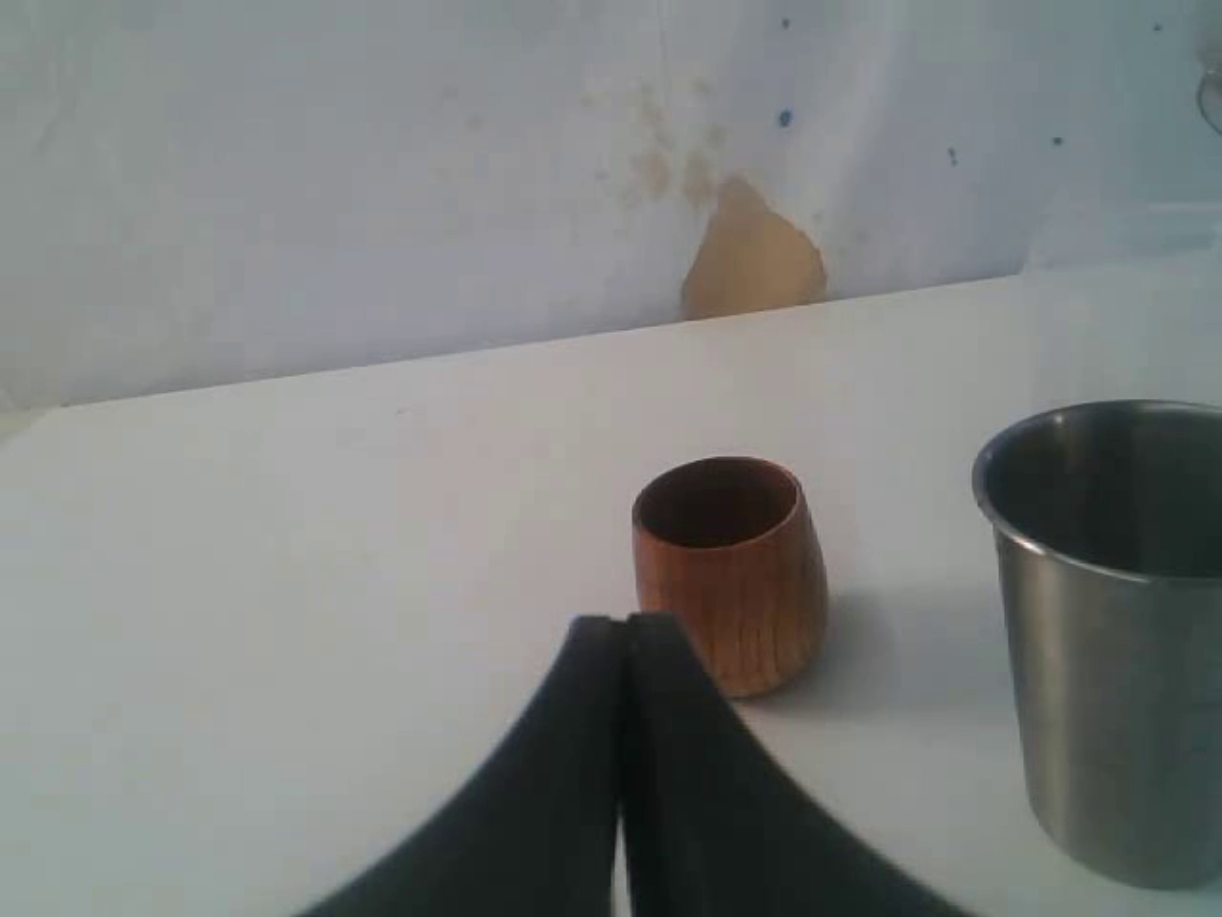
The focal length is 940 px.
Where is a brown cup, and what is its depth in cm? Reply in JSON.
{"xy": [728, 554], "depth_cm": 31.9}
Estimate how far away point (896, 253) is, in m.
0.684
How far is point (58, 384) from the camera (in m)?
0.839
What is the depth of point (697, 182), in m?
0.681
